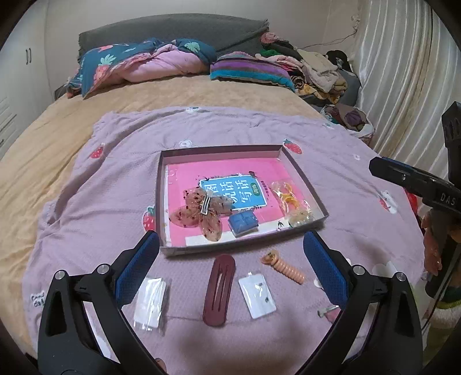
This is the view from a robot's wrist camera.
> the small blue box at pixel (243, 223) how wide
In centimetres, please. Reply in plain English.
The estimated width of the small blue box at pixel (243, 223) is 4.7 cm.
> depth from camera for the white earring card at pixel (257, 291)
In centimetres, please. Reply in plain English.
Looking through the camera, the white earring card at pixel (257, 291) is about 21.8 cm away.
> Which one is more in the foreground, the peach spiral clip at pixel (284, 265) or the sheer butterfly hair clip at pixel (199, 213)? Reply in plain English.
Of the sheer butterfly hair clip at pixel (199, 213) and the peach spiral clip at pixel (284, 265), the one nearer the lens is the peach spiral clip.
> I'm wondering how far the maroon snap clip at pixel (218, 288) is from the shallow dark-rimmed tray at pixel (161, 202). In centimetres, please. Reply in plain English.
As the crow flies, the shallow dark-rimmed tray at pixel (161, 202) to the maroon snap clip at pixel (218, 288) is 18.2 cm.
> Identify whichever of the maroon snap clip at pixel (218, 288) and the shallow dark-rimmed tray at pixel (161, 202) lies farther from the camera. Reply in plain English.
Measured from the camera, the farther of the maroon snap clip at pixel (218, 288) and the shallow dark-rimmed tray at pixel (161, 202) is the shallow dark-rimmed tray.
